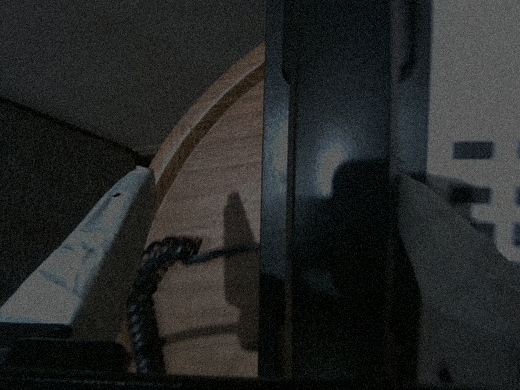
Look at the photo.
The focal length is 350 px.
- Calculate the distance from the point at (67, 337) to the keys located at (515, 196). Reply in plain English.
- The Euclidean distance from the point at (67, 337) to the keys located at (515, 196) measures 15.6 cm.
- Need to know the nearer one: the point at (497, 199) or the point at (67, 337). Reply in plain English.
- Comparing how far the point at (497, 199) and the point at (67, 337) are from the camera, the nearer is the point at (67, 337).
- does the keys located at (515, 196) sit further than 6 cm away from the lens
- yes
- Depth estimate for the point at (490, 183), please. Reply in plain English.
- The distance from the camera to the point at (490, 183) is 14.0 cm.
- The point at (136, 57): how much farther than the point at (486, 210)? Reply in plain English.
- From the camera, the point at (136, 57) is more distant than the point at (486, 210) by 26.2 cm.
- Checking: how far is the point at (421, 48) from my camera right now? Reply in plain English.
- In this image, the depth of the point at (421, 48) is roughly 14.3 cm.
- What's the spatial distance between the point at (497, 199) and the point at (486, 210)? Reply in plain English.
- The distance from the point at (497, 199) to the point at (486, 210) is 0.6 cm.
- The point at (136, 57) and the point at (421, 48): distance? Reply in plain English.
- The distance from the point at (136, 57) to the point at (421, 48) is 34.9 cm.
